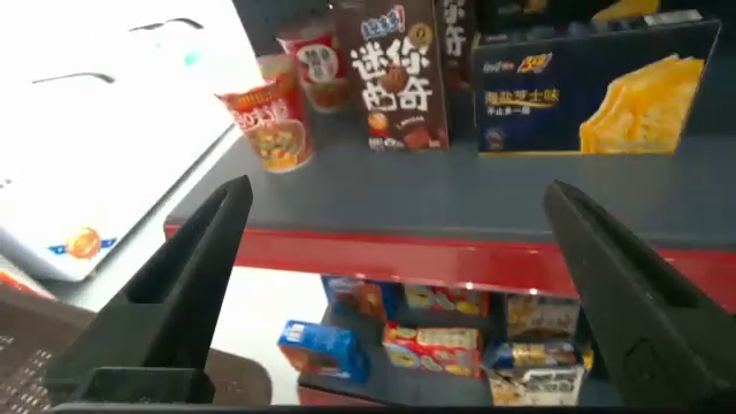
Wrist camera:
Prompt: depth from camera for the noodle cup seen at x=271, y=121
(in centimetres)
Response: Somewhere near 33.7 cm.

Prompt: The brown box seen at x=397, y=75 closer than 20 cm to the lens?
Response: No

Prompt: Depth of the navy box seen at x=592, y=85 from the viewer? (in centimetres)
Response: Maybe 27.2 cm.

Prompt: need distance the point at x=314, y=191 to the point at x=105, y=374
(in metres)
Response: Straight line: 0.286 m.

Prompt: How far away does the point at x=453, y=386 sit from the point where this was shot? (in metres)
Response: 0.553 m from the camera.

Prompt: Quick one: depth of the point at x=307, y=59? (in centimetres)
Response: Depth: 39.8 cm.

